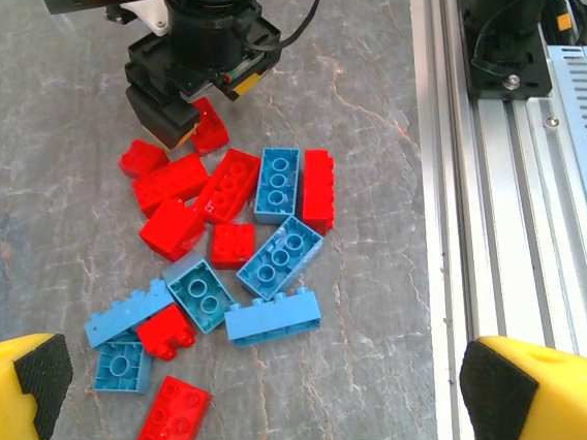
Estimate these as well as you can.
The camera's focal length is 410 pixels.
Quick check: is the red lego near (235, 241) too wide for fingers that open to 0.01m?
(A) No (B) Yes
B
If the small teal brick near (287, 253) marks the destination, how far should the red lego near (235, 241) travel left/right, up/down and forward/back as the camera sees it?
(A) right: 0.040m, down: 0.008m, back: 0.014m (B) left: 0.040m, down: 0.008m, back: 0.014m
A
